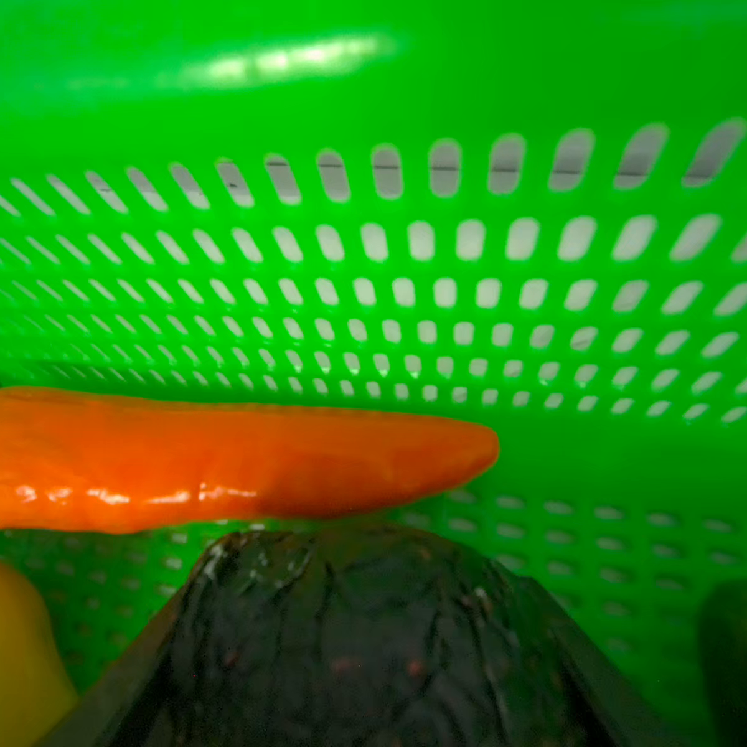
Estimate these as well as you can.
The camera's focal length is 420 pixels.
How far off are the gripper fingertips from the green basket seen at x=592, y=226?
1. 8.4 centimeters 2. 5.0 centimeters
-> 1
Does the orange carrot seen at x=45, y=457 lie on the left-hand or right-hand side of the gripper?
1. left 2. right
-> 1
Based on the wrist camera, what up or down move of the end effector aligns it with the orange carrot seen at x=45, y=457?
1. 2.5 centimeters down 2. 2.5 centimeters up
-> 2
What is the remaining forward travel for the fingers to reach the orange carrot seen at x=45, y=457? Report lengths in centimetres.
-> 1.7 centimeters
